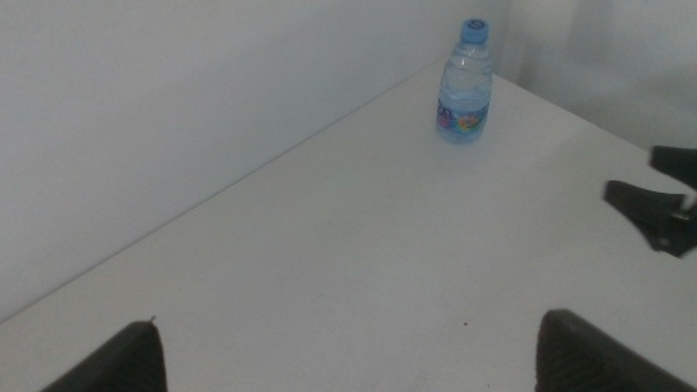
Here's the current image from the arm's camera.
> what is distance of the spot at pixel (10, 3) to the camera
48.7 centimetres
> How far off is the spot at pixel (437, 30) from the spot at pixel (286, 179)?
34.1 centimetres
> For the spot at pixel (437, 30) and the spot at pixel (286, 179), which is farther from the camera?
the spot at pixel (437, 30)
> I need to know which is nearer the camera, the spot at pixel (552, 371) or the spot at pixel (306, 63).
the spot at pixel (552, 371)
